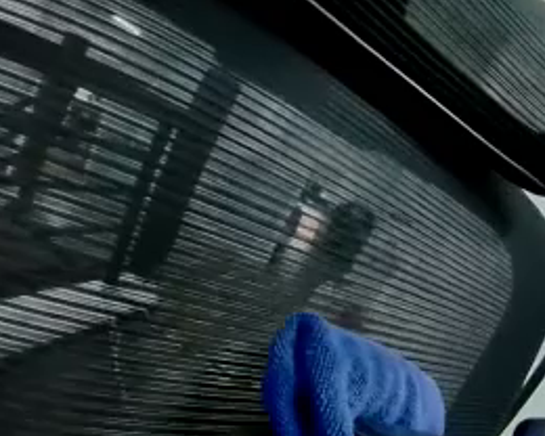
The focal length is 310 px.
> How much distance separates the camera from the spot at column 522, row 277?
Approximately 21.1 centimeters.
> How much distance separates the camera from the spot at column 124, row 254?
Approximately 10.3 centimeters.
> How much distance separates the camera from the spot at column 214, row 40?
Approximately 10.9 centimeters.
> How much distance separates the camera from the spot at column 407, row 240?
Approximately 15.7 centimeters.
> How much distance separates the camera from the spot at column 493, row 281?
Approximately 19.9 centimeters.
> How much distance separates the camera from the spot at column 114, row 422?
Approximately 10.0 centimeters.
